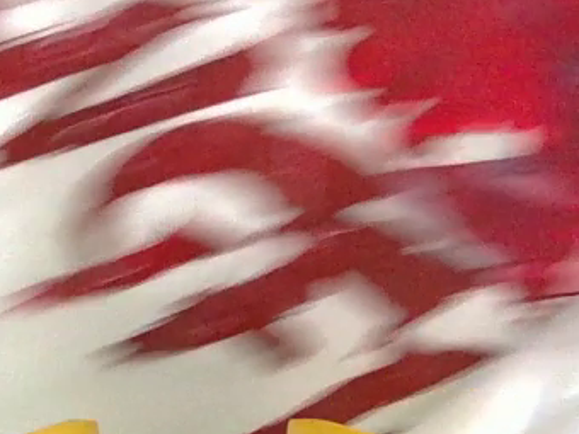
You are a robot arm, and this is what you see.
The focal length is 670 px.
- the spot at pixel (300,324) observed depth: 12 cm.
- the spot at pixel (70,68) depth from viewpoint: 11 cm.
- the spot at pixel (533,314) depth value: 13 cm.
- lens-to-spot at pixel (154,106) distance: 11 cm.
- the spot at pixel (363,152) camera distance: 12 cm.
- Euclidean the spot at pixel (217,373)–the spot at pixel (70,68): 6 cm.
- lens-to-spot at pixel (217,373) distance: 12 cm.
- depth to the spot at pixel (53,331): 12 cm.
